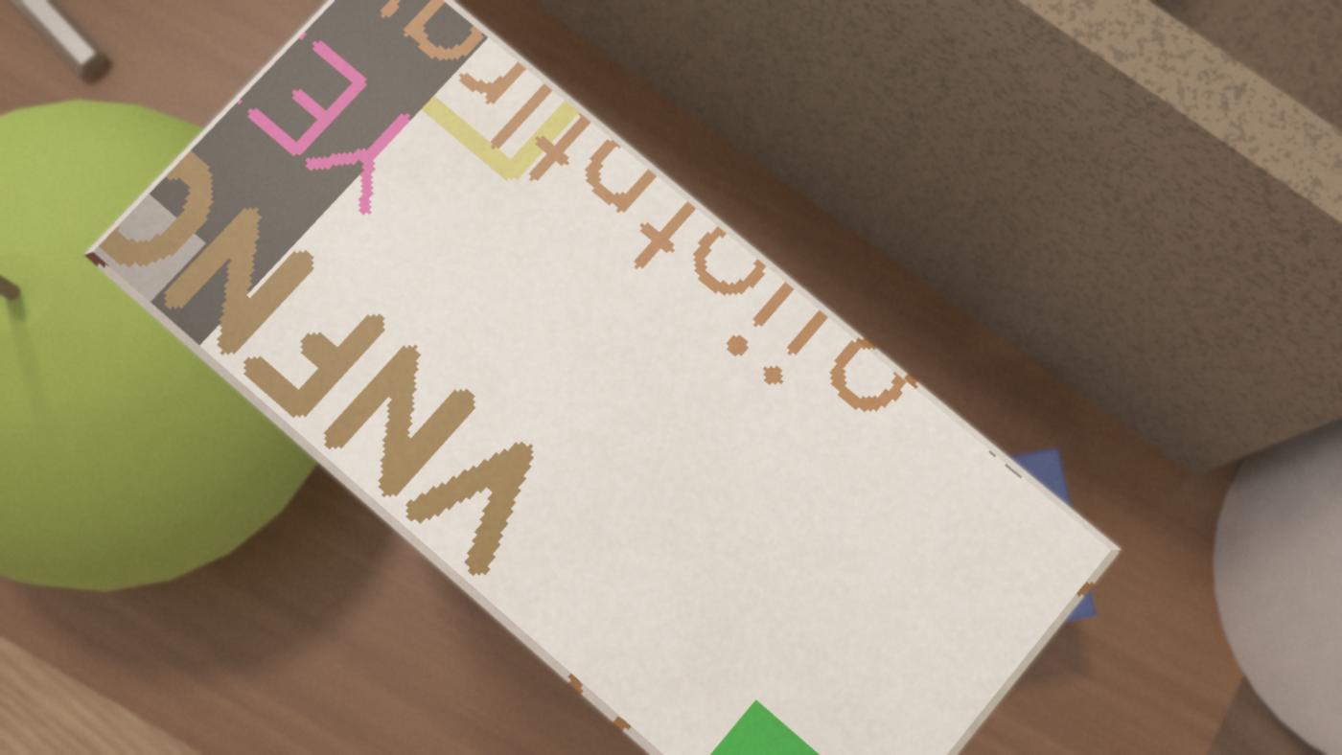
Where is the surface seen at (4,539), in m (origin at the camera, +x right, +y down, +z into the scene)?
(-0.103, 0.025, 0.246)

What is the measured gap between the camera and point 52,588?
30.3 centimetres

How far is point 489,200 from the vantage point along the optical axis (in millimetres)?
144

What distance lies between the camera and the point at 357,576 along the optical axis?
0.304 metres

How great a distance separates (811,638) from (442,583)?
0.177 meters

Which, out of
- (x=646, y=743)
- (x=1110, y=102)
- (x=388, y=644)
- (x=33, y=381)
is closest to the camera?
(x=646, y=743)

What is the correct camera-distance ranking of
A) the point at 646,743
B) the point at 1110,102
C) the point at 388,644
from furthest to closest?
the point at 388,644 > the point at 1110,102 > the point at 646,743

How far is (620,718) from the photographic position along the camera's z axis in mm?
135

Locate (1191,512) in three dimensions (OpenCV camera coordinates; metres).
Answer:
(0.100, 0.026, 0.307)

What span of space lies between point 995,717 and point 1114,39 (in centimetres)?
14.7

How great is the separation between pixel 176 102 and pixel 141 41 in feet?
0.051

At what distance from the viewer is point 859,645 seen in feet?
0.448

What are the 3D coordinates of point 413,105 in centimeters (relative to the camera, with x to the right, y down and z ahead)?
(-2.4, -2.5, 14.6)

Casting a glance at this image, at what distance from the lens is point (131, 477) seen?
0.242 meters

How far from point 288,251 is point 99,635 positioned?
0.185 meters

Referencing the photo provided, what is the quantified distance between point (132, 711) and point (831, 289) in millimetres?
156

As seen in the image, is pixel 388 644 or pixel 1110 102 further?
pixel 388 644

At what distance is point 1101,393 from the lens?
302mm

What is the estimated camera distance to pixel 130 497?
243mm

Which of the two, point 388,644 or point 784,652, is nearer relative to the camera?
point 784,652

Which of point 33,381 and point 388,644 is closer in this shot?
point 33,381

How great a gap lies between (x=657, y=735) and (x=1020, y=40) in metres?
0.113

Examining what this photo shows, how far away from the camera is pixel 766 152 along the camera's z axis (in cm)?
31.1
